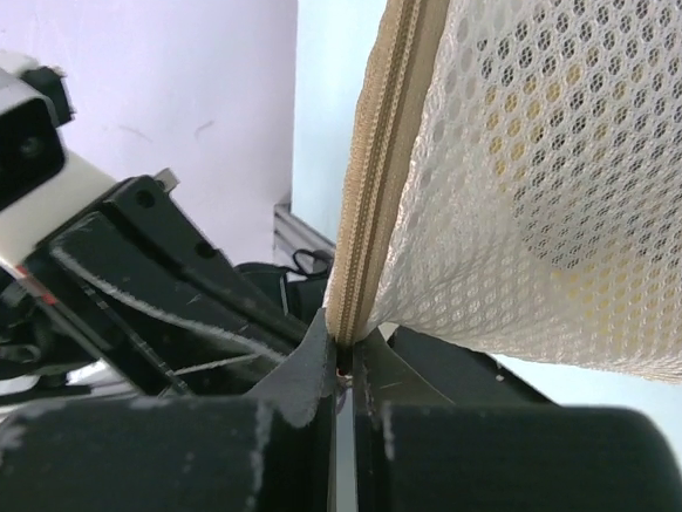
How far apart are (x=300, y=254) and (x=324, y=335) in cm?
50.9

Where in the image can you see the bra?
(504,136)

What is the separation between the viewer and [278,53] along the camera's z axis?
68.7 cm

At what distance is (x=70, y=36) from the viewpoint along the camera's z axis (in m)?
0.58

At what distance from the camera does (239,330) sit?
184mm

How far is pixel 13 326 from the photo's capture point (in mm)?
234

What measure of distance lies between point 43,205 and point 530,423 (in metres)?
0.21

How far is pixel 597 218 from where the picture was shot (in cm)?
13.1

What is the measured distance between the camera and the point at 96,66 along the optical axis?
0.60 meters

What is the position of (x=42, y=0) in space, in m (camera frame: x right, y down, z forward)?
(-0.359, -0.308, 0.562)

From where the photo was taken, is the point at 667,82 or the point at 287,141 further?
the point at 287,141

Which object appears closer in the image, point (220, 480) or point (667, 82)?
point (220, 480)

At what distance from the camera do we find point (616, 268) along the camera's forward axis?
0.462 ft

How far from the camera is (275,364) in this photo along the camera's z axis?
0.19 m

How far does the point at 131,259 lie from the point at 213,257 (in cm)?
3.3

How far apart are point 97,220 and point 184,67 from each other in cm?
53.8

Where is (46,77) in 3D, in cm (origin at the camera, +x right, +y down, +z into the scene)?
(-11.3, -6.8, 17.8)

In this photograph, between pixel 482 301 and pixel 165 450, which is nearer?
pixel 165 450
